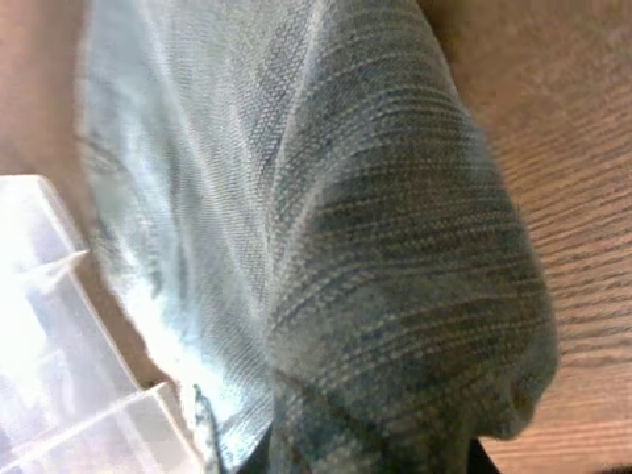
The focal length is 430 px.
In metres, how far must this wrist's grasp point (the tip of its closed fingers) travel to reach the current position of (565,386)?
0.099

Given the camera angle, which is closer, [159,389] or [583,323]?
[583,323]

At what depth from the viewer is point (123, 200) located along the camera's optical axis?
0.260 metres

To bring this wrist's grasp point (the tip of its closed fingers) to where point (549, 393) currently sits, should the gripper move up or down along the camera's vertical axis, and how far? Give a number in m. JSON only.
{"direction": "down", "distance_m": 0.023}

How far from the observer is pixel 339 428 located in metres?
0.065

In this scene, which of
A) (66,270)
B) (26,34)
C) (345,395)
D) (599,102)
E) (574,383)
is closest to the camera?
(345,395)

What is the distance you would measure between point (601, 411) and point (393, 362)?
12.2cm

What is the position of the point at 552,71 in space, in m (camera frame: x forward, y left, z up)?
(0.123, -0.071, 0.050)

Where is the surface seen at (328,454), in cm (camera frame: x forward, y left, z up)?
(6.3, -0.2, -3.2)

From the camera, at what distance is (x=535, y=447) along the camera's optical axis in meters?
0.159

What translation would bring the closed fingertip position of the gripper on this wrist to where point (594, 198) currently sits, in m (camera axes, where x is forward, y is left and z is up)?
(0.031, -0.080, 0.046)

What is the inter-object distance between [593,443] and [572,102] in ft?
0.392

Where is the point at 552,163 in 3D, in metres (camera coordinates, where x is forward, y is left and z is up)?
(0.129, -0.075, 0.023)

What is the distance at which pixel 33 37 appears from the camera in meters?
0.270

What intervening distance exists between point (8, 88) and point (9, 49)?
28mm

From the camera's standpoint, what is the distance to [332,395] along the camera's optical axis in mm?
67

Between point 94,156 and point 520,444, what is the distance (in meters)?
0.271

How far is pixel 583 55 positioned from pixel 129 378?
32.3cm

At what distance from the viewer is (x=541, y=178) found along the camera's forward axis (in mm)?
132

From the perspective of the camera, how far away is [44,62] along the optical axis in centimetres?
27.2

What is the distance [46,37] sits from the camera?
263mm

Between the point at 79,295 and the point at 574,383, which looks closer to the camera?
the point at 574,383

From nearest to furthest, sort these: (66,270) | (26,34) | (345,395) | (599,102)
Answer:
(345,395), (599,102), (26,34), (66,270)

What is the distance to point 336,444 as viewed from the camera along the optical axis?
64 mm

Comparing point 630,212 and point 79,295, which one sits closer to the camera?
point 630,212

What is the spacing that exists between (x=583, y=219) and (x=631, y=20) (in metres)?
0.057

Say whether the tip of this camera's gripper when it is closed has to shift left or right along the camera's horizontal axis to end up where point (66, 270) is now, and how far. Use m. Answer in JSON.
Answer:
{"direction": "left", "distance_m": 0.184}
